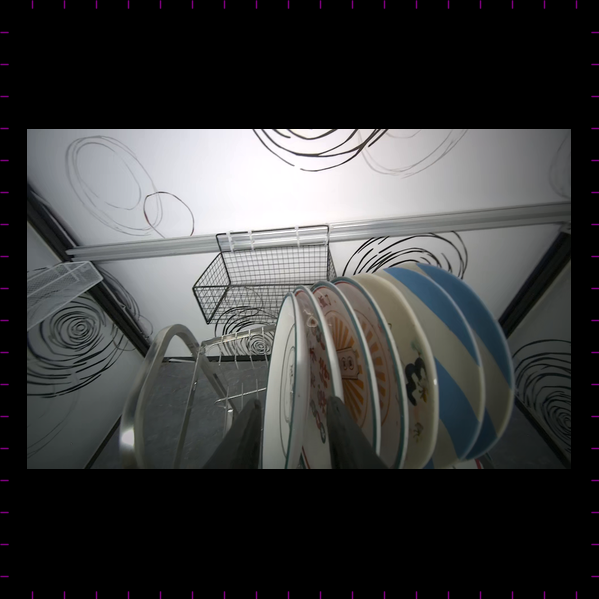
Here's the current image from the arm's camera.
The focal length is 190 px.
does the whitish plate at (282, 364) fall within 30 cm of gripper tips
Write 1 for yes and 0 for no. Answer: 1
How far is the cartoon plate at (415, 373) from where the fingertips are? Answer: 11.2 cm.
